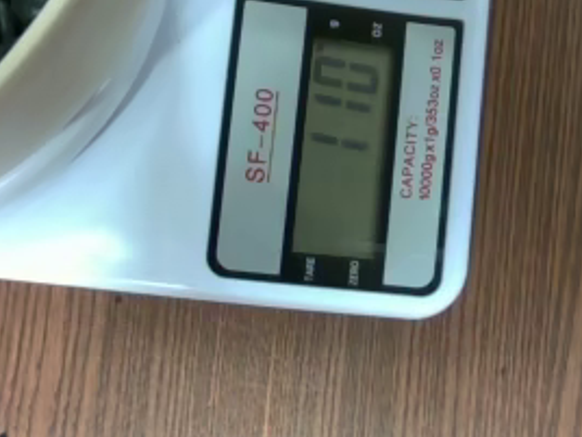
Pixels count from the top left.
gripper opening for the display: 2 cm
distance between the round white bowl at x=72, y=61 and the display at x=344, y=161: 8 cm
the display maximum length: 5 cm
